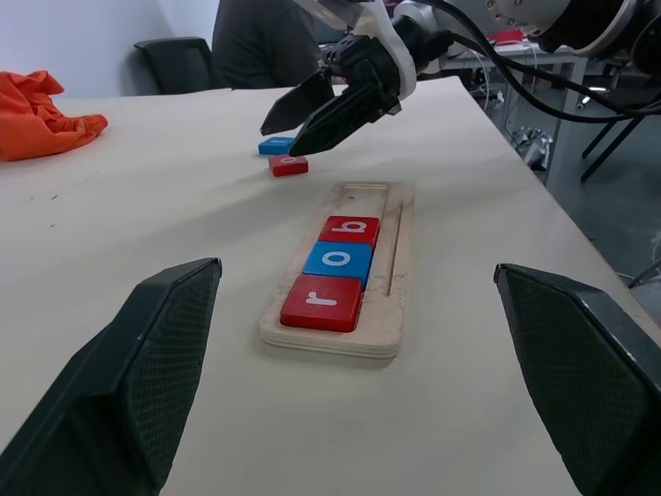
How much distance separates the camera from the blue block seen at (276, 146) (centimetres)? Approximately 35.3 cm.
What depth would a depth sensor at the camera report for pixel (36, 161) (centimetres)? That's 41.5 cm.
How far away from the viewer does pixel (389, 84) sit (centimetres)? Estimated at 27.4 cm.
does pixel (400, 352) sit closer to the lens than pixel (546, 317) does No.
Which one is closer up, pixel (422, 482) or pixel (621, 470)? Closer: pixel (621, 470)
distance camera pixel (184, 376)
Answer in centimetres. Pixel (184, 376) sits about 7.7 cm away.
